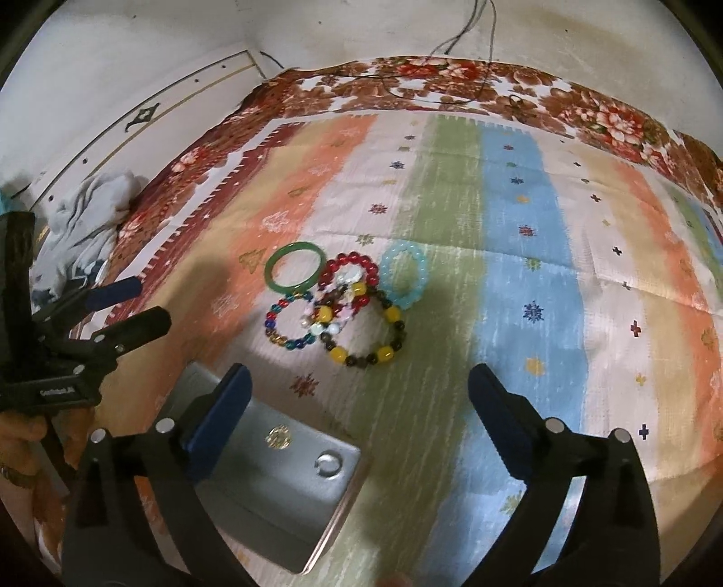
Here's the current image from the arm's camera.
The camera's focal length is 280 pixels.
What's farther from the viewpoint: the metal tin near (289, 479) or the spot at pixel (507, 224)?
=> The spot at pixel (507, 224)
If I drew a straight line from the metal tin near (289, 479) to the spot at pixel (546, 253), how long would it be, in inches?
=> Approx. 13.4 in
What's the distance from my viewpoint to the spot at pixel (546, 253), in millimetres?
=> Approx. 266 mm
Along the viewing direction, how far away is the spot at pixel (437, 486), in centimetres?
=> Approx. 16.1 cm
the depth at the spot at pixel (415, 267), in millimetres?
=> Approx. 282 mm
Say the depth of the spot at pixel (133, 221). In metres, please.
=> Approx. 0.459 m
